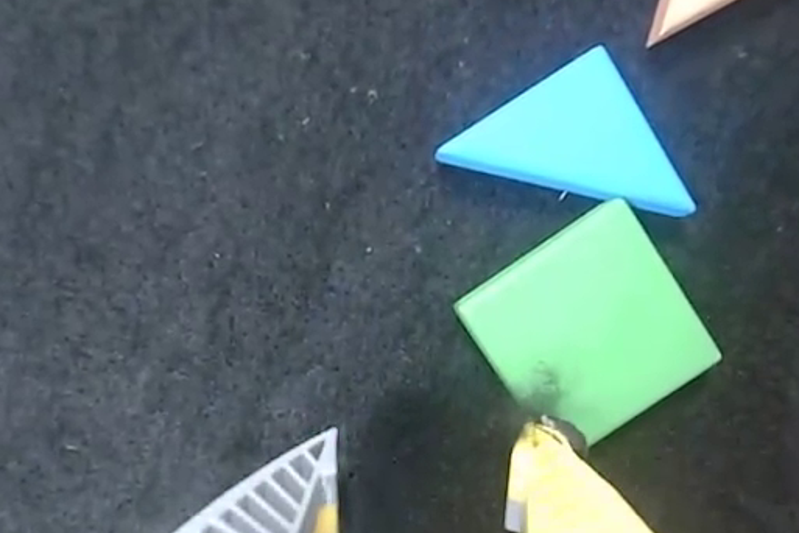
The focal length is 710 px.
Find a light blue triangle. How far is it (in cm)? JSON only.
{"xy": [577, 134], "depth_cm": 12.6}
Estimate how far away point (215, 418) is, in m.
0.13
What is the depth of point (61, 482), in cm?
13.5
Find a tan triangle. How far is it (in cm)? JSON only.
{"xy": [687, 7], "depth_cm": 12.7}
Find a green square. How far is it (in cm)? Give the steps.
Position in the image: (587, 326)
Endpoints: (507, 384), (670, 275)
Span in the image = √((670 − 507)² + (384 − 275)²) = 196 px
True span ≈ 3.5 cm
Depth = focal length × true span / span in the image = 710 × 3.5 / 196 = 12.7 cm
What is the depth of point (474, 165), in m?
0.13
